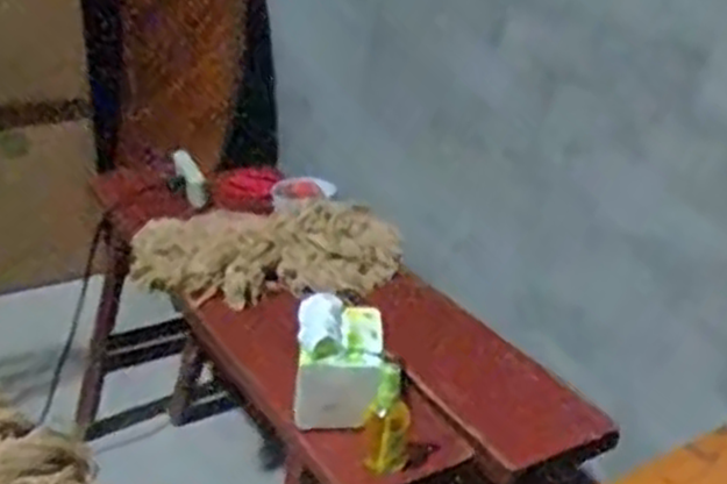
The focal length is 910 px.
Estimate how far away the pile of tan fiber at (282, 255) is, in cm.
135.8
